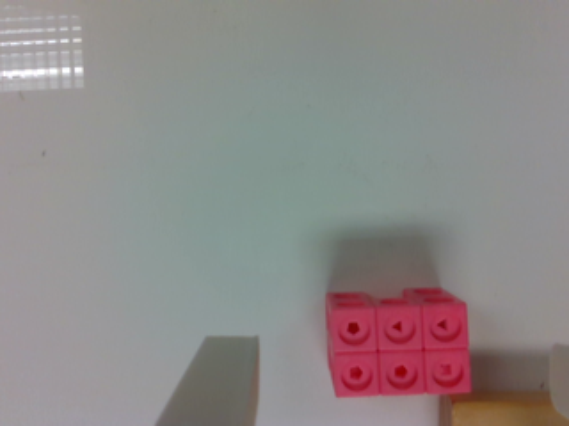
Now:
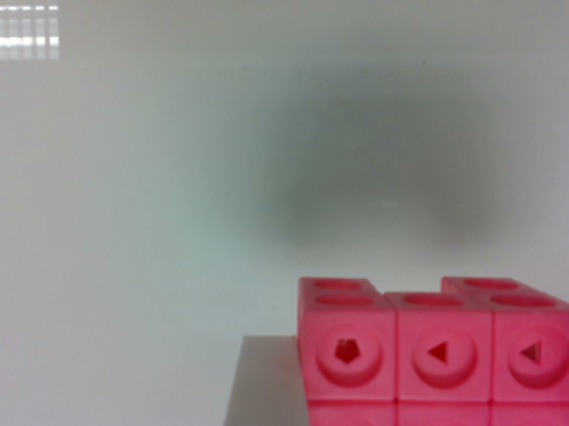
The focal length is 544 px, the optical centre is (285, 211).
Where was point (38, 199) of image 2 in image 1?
[161, 256]
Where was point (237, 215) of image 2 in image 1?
[299, 262]
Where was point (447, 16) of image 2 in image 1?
[442, 120]
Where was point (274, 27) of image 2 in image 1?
[322, 132]
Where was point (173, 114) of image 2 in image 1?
[253, 194]
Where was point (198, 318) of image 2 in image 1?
[274, 336]
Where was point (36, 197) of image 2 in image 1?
[160, 255]
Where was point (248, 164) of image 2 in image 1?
[306, 226]
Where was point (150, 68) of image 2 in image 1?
[237, 163]
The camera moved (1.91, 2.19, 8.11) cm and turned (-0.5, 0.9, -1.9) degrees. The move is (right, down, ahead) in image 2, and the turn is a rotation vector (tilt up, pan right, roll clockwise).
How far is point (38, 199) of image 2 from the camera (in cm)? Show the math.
In image 1: (161, 256)
Lens distortion: small
With the camera's turn undone = (161, 256) rotated by (0.5, -0.9, 1.9) degrees = (151, 247)
Disparity in x = 151 - 38 = 113 px
Pixels from centre = 151 - 285 = -134 px
Depth = (focal length × move right - pixels from centre × move ahead) / disparity = (544 × 1.91 - (-134) × 8.11) / 113 = (1039.04 - (-1086.74)) / 113 = 2125.78 / 113 = 18.8 cm
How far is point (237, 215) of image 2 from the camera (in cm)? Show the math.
In image 1: (299, 262)
Lens distortion: small
With the camera's turn undone = (299, 262) rotated by (0.5, -0.9, 1.9) degrees = (289, 257)
Disparity in x = 289 - 237 = 52 px
Pixels from centre = 289 - 285 = 4 px
Depth = (focal length × move right - pixels from centre × move ahead) / disparity = (544 × 1.91 - 4 × 8.11) / 52 = (1039.04 - 32.44) / 52 = 1006.6 / 52 = 19.4 cm
